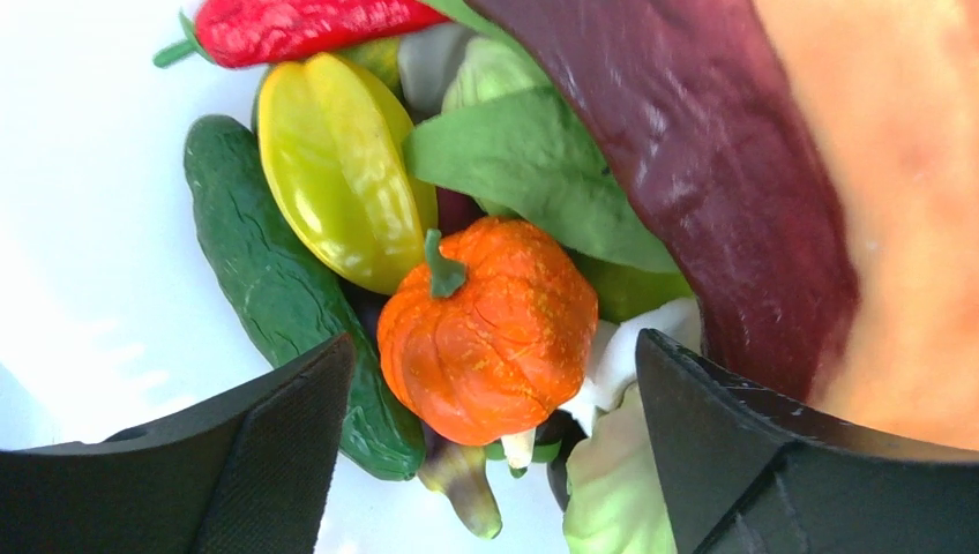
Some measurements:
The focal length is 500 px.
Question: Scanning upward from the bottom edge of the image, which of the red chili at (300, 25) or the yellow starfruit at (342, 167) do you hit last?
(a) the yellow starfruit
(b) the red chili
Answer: (b)

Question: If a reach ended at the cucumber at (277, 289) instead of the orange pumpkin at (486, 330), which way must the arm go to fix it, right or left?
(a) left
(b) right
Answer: (b)

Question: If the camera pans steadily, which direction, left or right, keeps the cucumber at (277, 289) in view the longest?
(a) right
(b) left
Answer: (b)

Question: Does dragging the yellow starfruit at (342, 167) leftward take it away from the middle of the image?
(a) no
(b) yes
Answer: (b)

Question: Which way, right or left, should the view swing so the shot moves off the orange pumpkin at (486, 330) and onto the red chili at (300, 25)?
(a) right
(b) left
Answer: (b)

